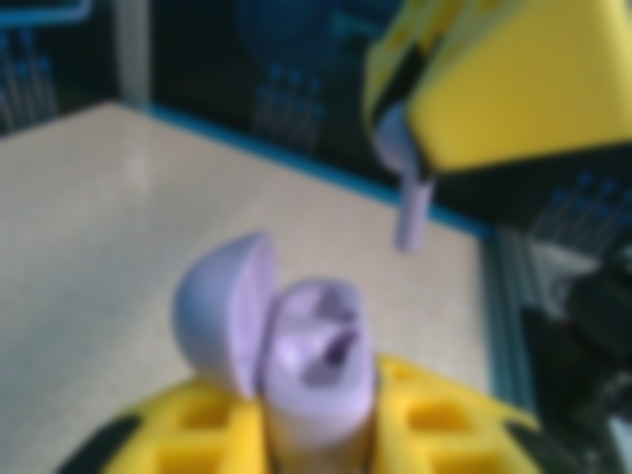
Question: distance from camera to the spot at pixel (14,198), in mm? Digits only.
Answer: 451

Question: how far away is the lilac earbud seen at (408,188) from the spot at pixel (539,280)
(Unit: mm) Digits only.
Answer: 589

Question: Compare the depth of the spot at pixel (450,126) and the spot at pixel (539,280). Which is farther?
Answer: spot at pixel (539,280)

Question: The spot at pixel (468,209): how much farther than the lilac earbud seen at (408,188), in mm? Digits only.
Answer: 607

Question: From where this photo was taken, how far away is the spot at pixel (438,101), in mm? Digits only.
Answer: 70

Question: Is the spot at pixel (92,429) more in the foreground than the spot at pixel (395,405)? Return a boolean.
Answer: False

